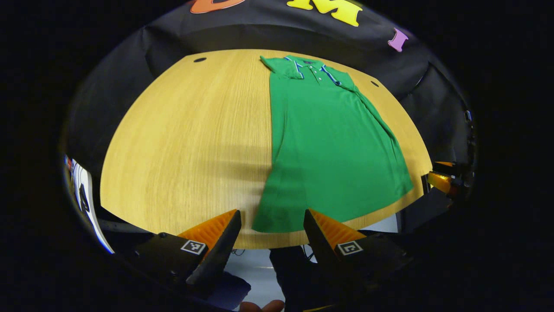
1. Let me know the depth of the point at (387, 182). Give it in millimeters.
It's roughly 206 mm from the lens.
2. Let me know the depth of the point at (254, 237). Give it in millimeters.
It's roughly 144 mm from the lens.
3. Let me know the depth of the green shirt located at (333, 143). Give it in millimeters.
It's roughly 223 mm from the lens.
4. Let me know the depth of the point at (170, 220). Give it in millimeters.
It's roughly 128 mm from the lens.
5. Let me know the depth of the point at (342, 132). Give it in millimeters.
It's roughly 239 mm from the lens.
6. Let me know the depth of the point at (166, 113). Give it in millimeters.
It's roughly 200 mm from the lens.
